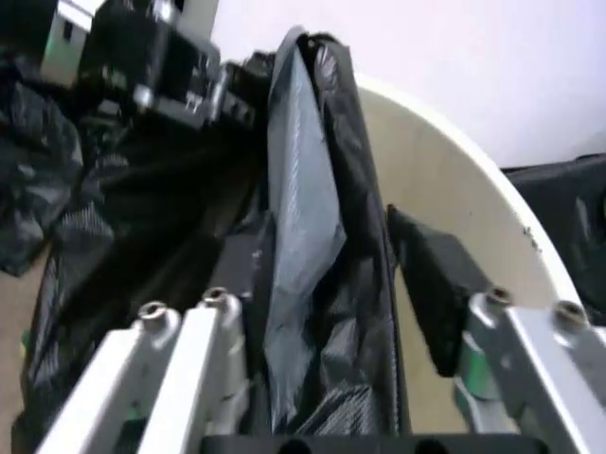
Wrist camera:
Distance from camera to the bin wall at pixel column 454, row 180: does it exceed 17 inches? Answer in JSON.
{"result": false}
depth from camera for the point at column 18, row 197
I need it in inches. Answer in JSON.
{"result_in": 22.9}
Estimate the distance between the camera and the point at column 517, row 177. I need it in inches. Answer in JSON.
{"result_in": 13.7}
